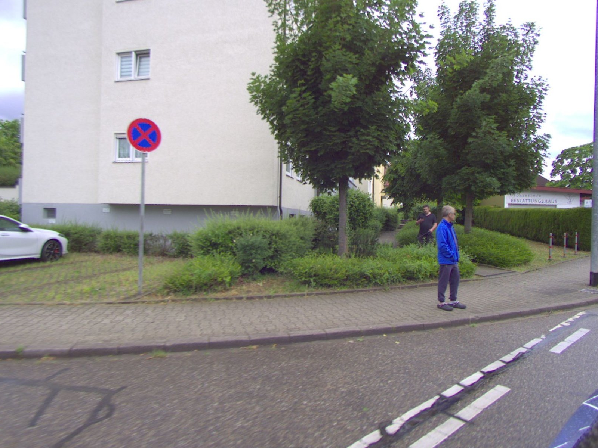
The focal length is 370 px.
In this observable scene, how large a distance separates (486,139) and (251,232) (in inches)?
311

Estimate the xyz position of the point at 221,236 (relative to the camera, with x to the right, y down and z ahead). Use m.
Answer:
(-1.71, 0.27, 8.16)

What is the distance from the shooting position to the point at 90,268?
9.63 meters

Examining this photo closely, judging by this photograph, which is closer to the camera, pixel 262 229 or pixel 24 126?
pixel 262 229

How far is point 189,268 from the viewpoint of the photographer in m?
6.97

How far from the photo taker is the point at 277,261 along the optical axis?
8133mm

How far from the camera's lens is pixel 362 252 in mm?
9384

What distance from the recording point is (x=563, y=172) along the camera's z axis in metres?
47.8

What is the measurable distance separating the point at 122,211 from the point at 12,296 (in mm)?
7651

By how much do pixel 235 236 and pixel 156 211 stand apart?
684 centimetres

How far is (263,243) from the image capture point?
298 inches

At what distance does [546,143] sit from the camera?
38.9 feet

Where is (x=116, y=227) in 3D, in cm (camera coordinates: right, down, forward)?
(-679, 12, 1380)

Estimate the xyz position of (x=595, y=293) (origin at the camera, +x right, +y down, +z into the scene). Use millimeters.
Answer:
(6022, 1351, 7583)

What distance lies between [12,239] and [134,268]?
138 inches

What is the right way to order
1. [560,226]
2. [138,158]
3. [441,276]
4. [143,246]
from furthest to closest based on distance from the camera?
[560,226], [138,158], [143,246], [441,276]

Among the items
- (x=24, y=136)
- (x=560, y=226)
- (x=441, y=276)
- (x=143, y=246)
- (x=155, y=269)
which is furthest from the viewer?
(x=560, y=226)

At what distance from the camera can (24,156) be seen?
590 inches

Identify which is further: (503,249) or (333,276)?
(503,249)

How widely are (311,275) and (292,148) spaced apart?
137 inches

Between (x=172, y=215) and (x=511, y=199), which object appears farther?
(x=511, y=199)

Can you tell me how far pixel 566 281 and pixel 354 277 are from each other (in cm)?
551

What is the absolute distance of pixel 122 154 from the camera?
13.3 m
